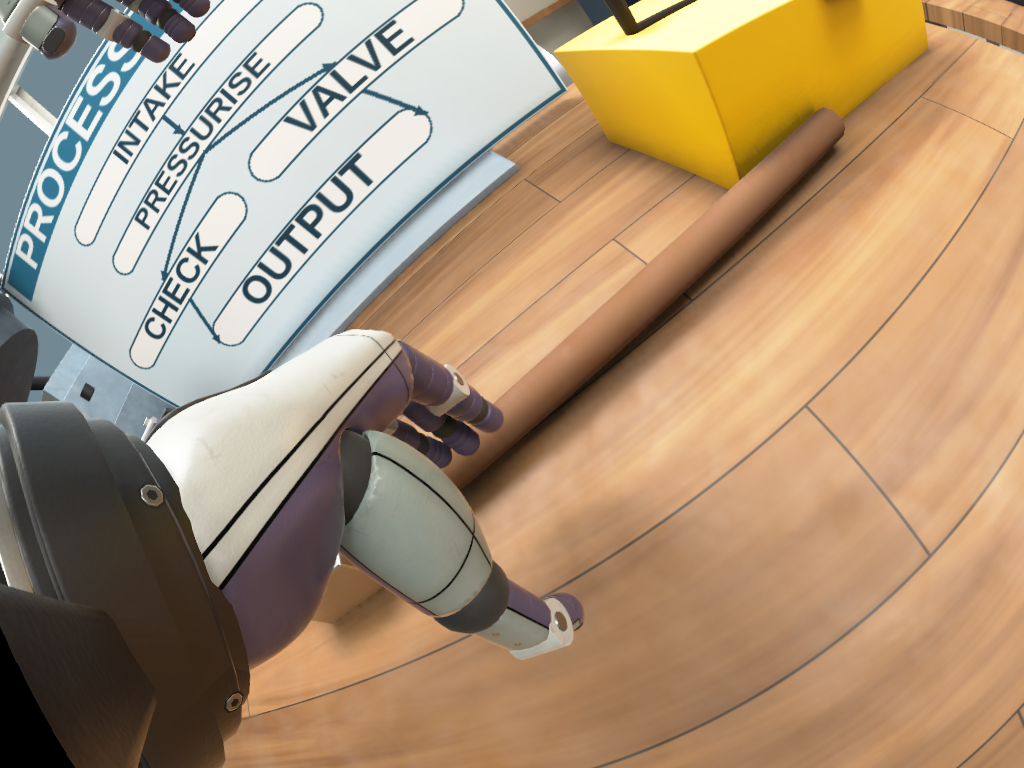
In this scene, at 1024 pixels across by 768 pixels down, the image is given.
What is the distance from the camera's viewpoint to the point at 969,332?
0.402 ft

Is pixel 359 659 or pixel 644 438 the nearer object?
pixel 644 438

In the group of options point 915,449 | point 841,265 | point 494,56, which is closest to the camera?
point 915,449

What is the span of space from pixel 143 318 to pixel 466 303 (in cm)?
55.6

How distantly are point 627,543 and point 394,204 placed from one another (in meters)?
0.533

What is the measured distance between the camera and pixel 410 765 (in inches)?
7.29

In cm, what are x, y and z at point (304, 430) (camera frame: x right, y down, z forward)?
(-3.7, 0.8, 6.8)

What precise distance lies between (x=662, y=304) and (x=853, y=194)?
0.172m

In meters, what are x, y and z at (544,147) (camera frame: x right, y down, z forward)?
(0.041, -0.300, 0.472)

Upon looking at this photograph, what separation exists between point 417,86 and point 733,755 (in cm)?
68.0

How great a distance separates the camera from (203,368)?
1.902 ft

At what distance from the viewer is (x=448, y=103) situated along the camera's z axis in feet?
1.545

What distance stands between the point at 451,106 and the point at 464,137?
0.050 metres

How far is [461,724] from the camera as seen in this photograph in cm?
18.8

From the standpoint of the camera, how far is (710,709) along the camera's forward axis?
13.0 centimetres

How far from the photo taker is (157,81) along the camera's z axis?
11.46 inches

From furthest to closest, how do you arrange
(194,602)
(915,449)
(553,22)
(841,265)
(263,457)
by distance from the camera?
(553,22) → (841,265) → (915,449) → (263,457) → (194,602)

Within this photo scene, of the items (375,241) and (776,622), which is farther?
(375,241)

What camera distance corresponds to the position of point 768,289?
21.4 cm

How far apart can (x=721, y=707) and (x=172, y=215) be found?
740 millimetres

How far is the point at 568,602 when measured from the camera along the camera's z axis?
129 mm

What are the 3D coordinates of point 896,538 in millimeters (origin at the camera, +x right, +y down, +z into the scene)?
(167, 67, 118)

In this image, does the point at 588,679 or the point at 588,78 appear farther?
the point at 588,78
